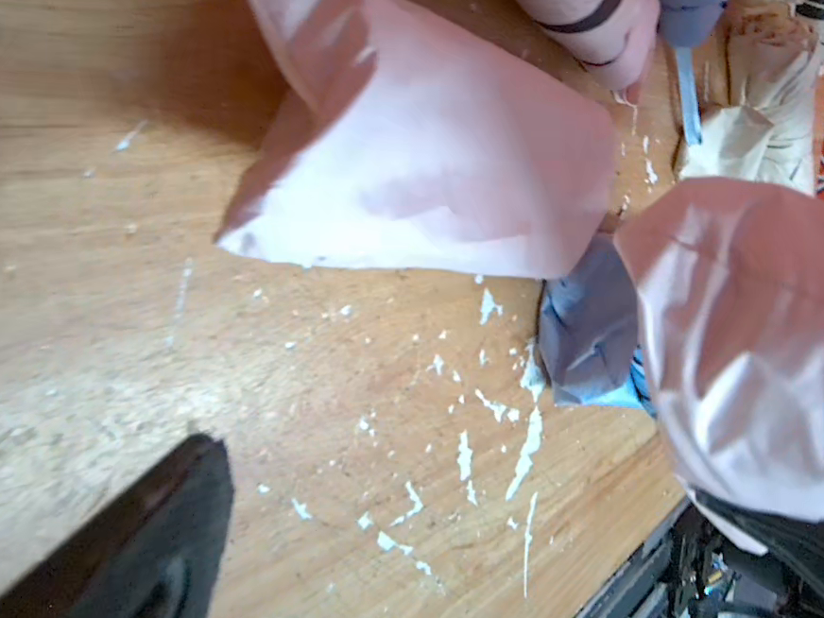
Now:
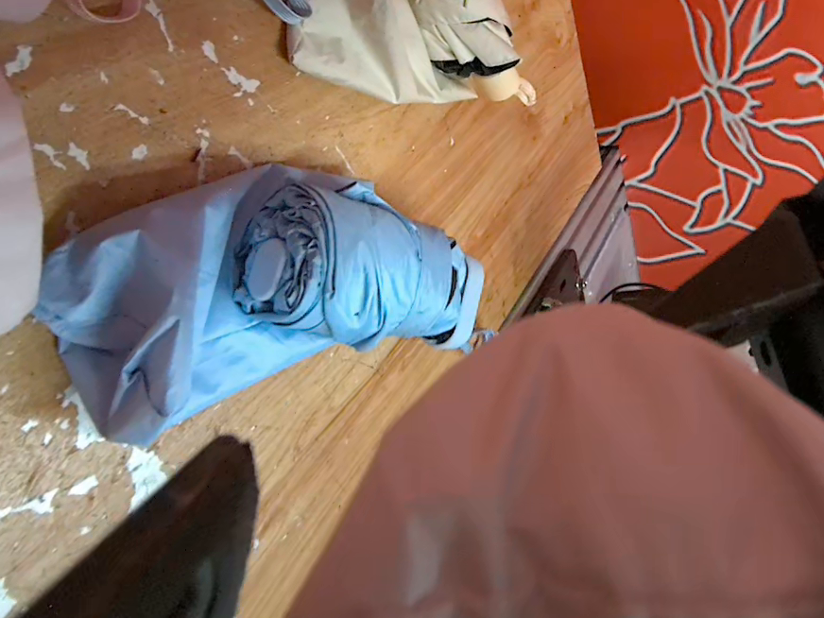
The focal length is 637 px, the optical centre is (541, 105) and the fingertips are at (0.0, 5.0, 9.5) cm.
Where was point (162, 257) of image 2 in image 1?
[631, 274]
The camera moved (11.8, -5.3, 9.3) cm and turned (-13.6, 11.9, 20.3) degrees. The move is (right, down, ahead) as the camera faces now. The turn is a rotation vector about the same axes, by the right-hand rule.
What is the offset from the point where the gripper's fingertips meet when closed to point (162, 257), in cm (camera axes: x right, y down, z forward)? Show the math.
Match in image 1: (631, 274)
Lens distortion: small
Corrected for the turn = (631, 274) rotated by (13.6, -11.9, -20.3) degrees = (524, 104)
Parallax in x = 524 − 162 = 362 px
Pixels from centre = 524 − 541 = -17 px
Depth = (focal length × move right − pixels from centre × move ahead) / parallax = (637 × 11.8 − (-17) × 9.3) / 362 = (7516.6 − (-158.1)) / 362 = 7674.7 / 362 = 21.2 cm
Right of the camera ≈ -12.7 cm
Down from the camera ≈ 4.8 cm
From the fingertips = (right, down, depth) − fingertips = (-12.7, 4.8, 21.2) − (0.0, 5.0, 9.5) = (-12.7, -0.2, 11.7) cm
Between the fingers? no
